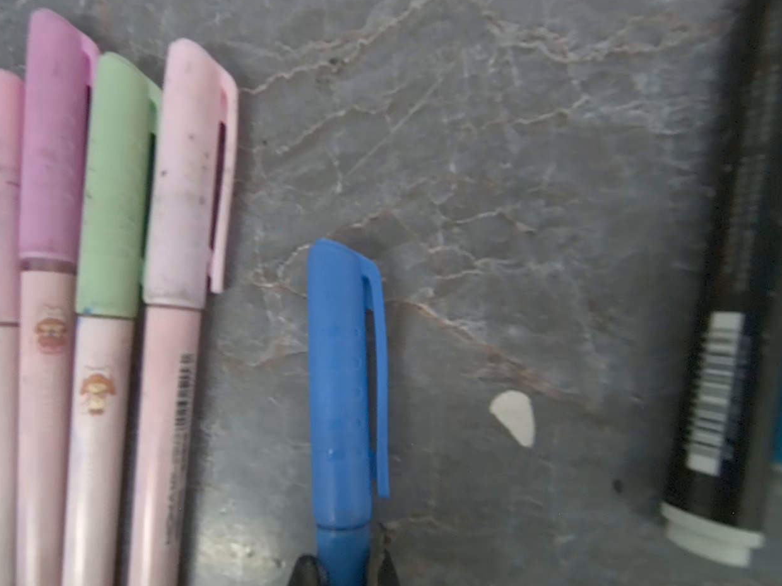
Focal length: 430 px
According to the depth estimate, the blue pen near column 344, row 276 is 93 mm from the camera.
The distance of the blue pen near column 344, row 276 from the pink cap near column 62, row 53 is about 86 mm.
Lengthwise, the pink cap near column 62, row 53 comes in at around 54 mm.
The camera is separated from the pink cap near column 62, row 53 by 103 mm.
